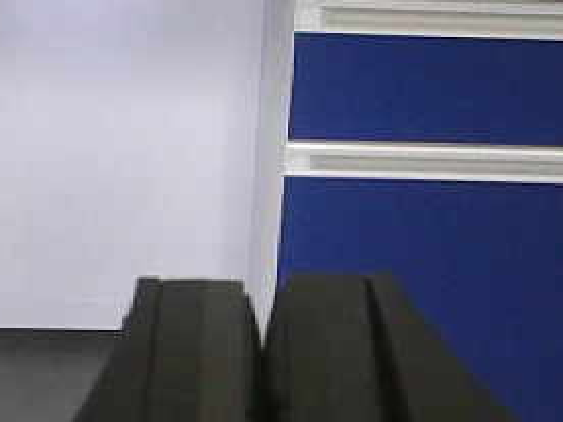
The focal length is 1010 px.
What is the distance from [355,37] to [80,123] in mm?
547

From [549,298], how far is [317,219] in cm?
25.2

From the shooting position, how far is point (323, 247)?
0.974 metres

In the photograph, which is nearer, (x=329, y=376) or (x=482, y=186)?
(x=329, y=376)

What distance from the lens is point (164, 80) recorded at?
4.181ft

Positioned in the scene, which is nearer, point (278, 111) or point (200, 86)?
point (278, 111)

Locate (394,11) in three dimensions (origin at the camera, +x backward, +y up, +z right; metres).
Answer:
(-0.849, 0.171, 0.098)

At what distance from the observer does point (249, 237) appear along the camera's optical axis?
4.530 ft

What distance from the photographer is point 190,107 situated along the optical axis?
51.04 inches

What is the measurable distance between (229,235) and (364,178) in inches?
19.74

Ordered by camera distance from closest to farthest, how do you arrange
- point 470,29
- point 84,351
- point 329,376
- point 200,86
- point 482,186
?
point 329,376
point 470,29
point 482,186
point 200,86
point 84,351

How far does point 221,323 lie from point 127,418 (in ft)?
0.056

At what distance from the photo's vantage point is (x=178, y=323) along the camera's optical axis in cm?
10.5

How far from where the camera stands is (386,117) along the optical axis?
0.907 m

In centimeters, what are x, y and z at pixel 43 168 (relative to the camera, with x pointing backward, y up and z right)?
(-133.4, 5.6, -31.5)

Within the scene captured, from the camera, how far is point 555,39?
34.40 inches

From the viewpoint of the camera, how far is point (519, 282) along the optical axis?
101.0cm

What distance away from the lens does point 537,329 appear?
1.042 metres

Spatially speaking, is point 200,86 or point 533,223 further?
point 200,86

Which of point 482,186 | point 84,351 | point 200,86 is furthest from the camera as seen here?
point 84,351

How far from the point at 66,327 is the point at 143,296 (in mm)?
1404

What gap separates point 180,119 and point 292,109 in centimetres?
43.4

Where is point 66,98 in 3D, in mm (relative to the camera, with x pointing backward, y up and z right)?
(-1281, 143, -276)
